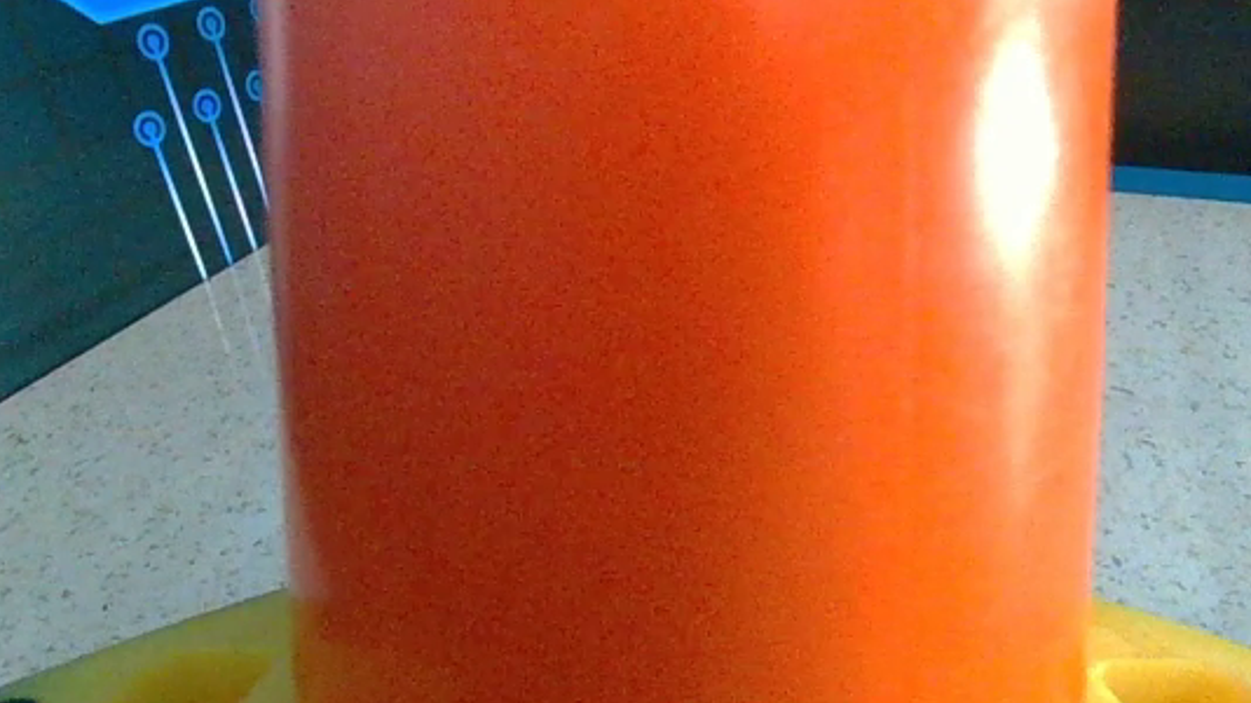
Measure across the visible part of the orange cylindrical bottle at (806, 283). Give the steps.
True size ~ 4.8 cm
Endpoints: (277, 283), (1102, 283)
Apparent size = 1102 - 277 = 825 px
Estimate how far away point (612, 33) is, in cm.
4.4
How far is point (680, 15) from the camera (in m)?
0.044
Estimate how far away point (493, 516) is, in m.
0.047
